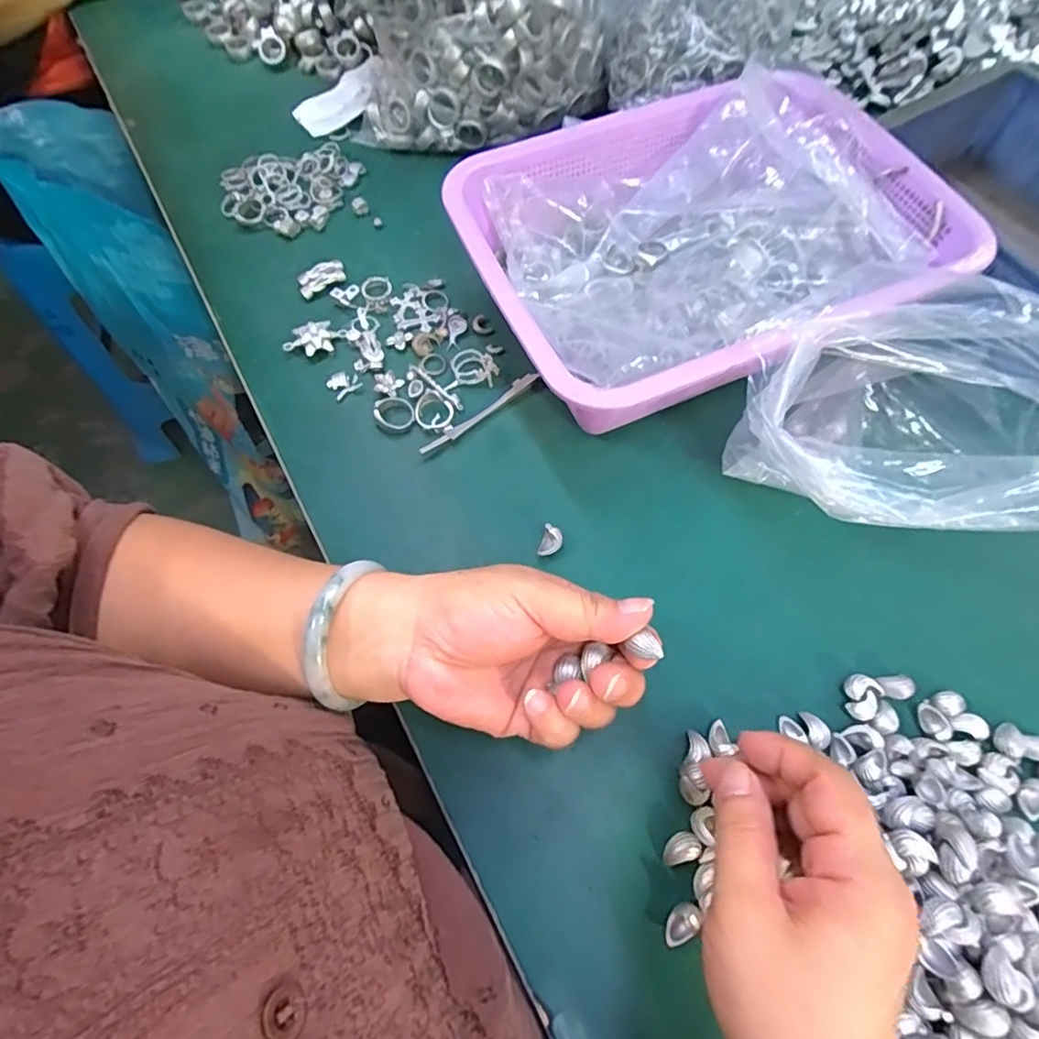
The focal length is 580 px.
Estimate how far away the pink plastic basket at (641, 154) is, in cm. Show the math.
Edge pixels: (498, 310), (905, 146)
Physical size ≈ 30.2 cm
Size in the image = √((905 - 498)² + (310 - 146)²) = 439 px
Distance = focal length × physical size / size in the image = 580 × 30.2 / 439 = 39.9 cm
